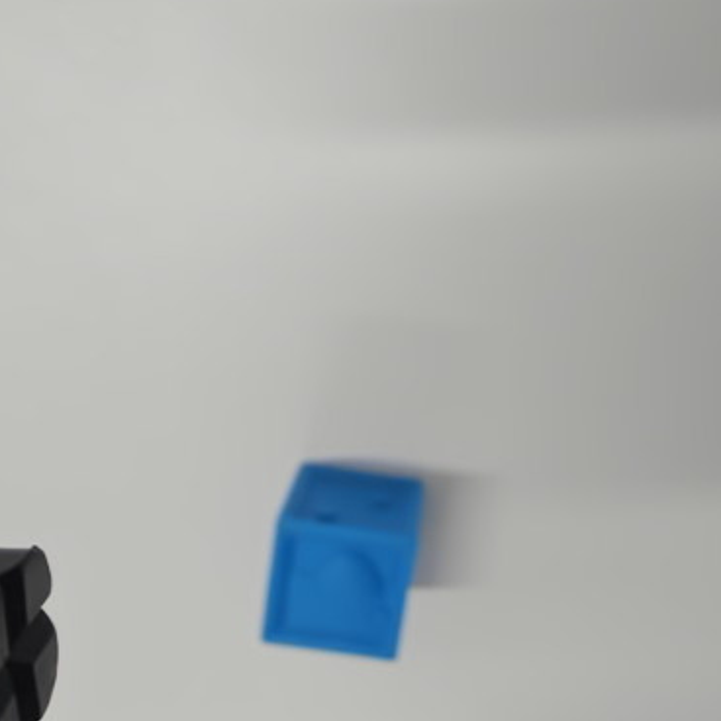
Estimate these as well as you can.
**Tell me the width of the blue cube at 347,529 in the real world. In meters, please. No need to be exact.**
0.05 m.

